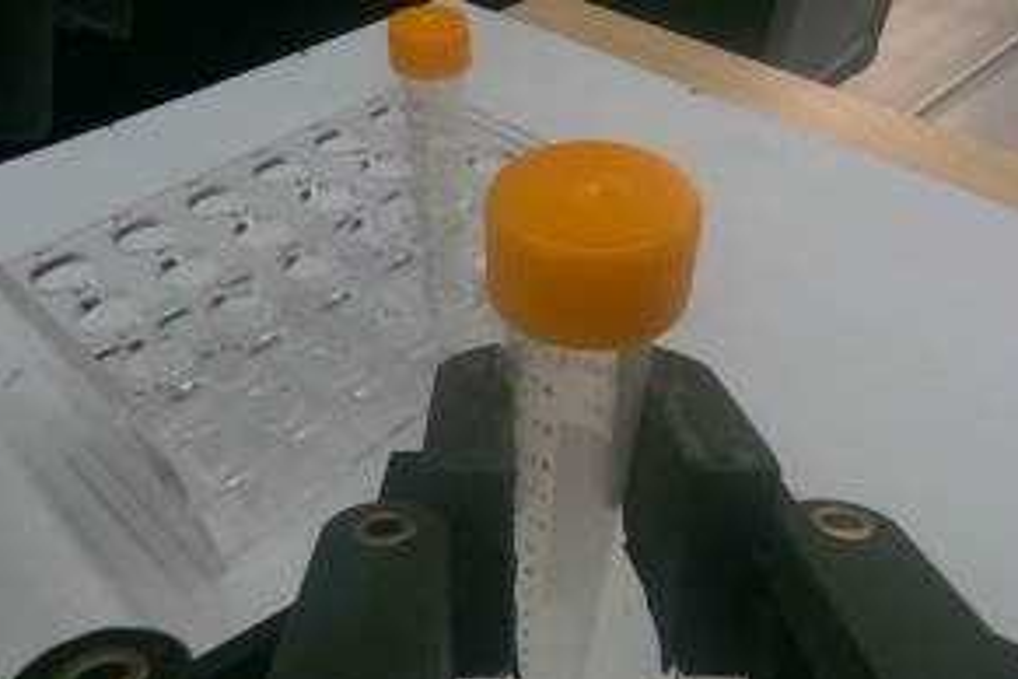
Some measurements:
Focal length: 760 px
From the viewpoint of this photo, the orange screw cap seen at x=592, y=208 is 2.4in away.
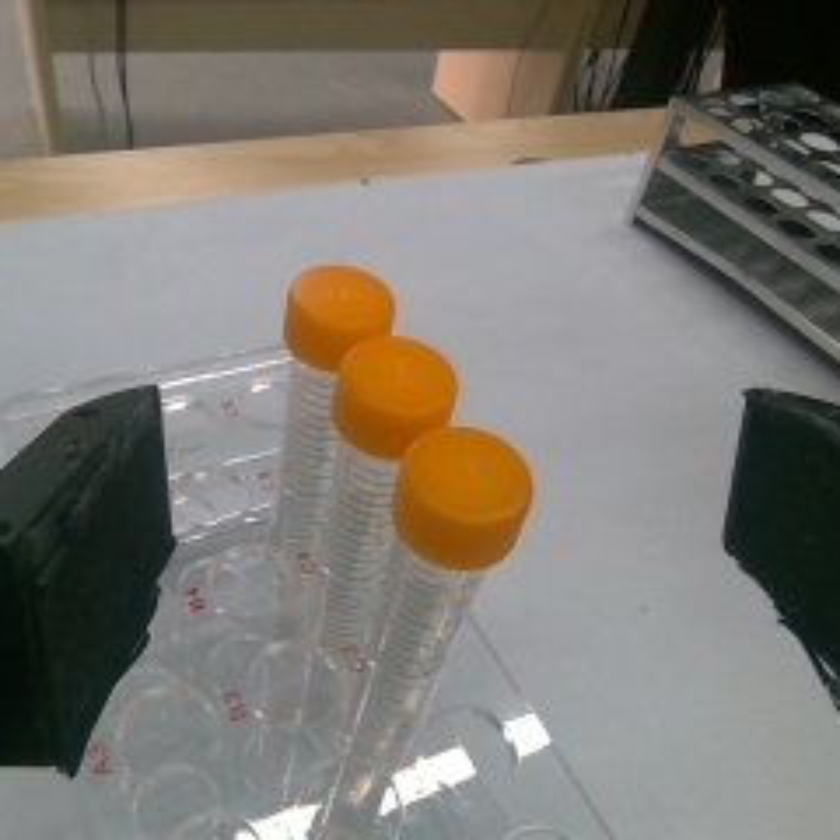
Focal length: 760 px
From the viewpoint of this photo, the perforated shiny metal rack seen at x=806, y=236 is 14.5in away.
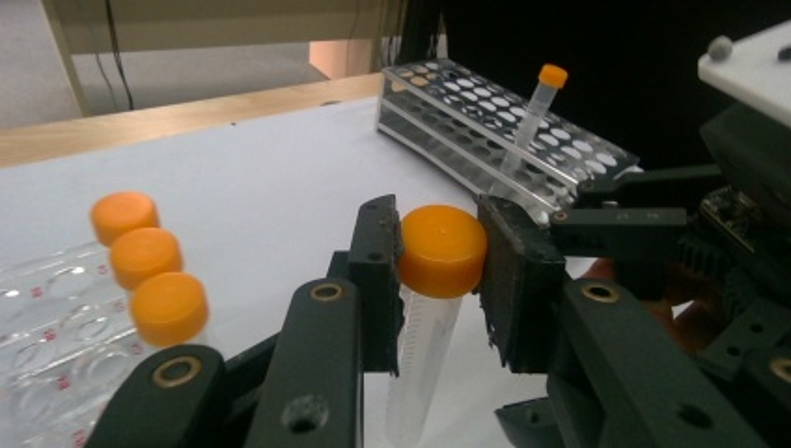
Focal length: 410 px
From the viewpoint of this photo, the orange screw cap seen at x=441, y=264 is 3.7in away.
